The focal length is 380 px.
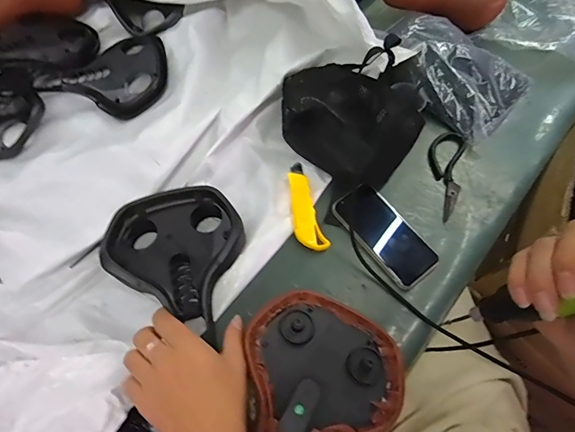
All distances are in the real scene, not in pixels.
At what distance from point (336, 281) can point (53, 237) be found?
1.299ft

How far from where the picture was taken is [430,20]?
70.9 centimetres

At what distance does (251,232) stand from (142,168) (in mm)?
186

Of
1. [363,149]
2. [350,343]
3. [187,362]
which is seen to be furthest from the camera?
[363,149]

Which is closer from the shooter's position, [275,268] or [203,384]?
[203,384]

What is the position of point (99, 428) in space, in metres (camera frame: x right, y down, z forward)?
(-0.190, 0.216, 0.386)

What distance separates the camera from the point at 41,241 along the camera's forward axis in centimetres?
51.5

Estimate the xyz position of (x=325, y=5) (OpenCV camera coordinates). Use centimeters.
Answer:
(6.1, -33.3, 60.2)

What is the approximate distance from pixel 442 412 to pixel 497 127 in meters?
0.465

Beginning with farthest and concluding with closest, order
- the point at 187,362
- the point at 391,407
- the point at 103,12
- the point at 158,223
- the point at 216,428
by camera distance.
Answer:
the point at 103,12 → the point at 158,223 → the point at 391,407 → the point at 187,362 → the point at 216,428

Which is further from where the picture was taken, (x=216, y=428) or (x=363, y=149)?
(x=363, y=149)

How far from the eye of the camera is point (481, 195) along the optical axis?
0.608m

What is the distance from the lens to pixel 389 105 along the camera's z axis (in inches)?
21.75

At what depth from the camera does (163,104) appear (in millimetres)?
600

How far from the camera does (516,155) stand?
0.645 metres

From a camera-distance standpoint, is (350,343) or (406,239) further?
(406,239)

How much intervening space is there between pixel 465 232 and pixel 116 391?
51.1cm

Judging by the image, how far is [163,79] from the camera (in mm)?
620

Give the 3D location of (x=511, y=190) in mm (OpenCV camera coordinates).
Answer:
(363, -42, 617)

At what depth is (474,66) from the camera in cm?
66.9

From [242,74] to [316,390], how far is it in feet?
1.578

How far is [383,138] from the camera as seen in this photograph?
0.573 metres

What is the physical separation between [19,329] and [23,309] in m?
0.027
